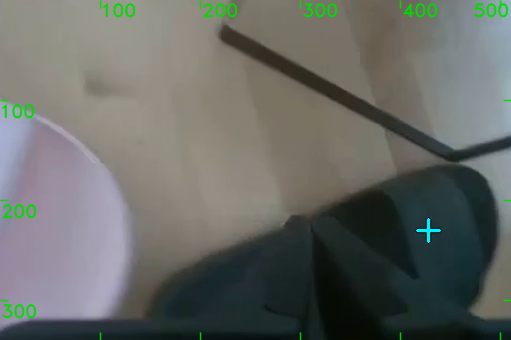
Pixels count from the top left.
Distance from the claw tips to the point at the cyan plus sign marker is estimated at one hundred forty-two millimetres.
